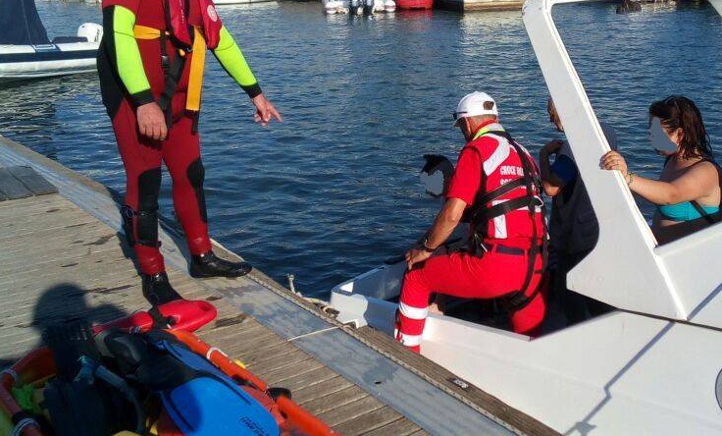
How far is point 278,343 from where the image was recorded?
15.0 ft

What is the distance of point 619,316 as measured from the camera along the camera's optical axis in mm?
3948

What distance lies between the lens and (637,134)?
13693mm

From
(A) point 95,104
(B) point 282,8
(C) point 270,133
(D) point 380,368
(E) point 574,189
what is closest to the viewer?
(D) point 380,368

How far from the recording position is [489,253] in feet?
14.1

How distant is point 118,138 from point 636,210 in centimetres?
291

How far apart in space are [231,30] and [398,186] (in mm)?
26909

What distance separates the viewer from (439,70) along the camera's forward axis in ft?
80.9

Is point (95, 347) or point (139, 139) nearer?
point (95, 347)

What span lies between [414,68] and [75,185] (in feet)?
60.2

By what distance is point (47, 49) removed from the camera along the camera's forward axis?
23621 mm

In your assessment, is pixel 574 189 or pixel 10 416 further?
pixel 574 189

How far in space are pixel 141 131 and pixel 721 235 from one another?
2.91 metres

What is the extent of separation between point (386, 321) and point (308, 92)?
16819 millimetres

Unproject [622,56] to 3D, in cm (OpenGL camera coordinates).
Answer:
(765, 472, -2360)

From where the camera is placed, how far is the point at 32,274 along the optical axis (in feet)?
18.7

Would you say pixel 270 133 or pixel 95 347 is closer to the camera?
pixel 95 347

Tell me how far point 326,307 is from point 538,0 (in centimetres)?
244

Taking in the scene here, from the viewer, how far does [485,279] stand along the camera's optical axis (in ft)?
14.2

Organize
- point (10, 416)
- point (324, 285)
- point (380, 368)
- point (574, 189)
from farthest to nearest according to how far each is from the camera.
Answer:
point (324, 285)
point (574, 189)
point (380, 368)
point (10, 416)

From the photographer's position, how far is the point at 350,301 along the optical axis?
5.60 metres

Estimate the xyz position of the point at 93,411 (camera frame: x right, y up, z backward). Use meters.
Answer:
(-1.05, -0.76, -3.24)

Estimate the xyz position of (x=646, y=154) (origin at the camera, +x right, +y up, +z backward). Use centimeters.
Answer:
(441, 98, -1245)
